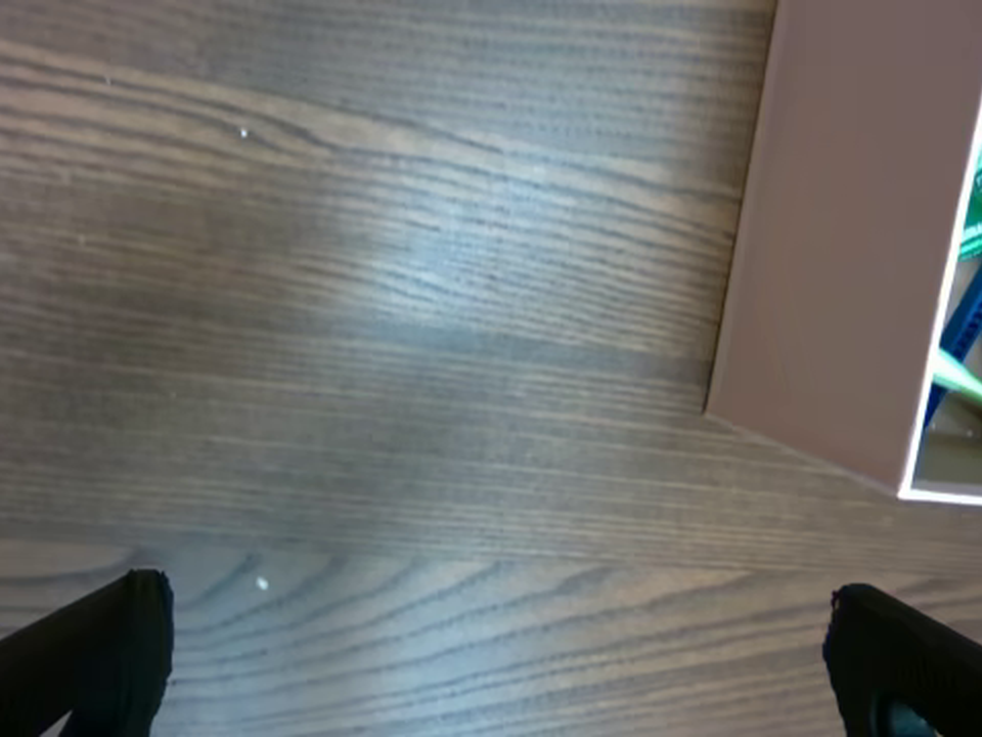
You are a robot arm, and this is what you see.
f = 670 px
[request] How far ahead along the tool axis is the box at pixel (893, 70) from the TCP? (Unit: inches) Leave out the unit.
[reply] 5.8
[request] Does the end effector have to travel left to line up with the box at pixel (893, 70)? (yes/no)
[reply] No
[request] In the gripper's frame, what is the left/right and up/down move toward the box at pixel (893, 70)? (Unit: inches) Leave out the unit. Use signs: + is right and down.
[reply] [4.6, -2.6]
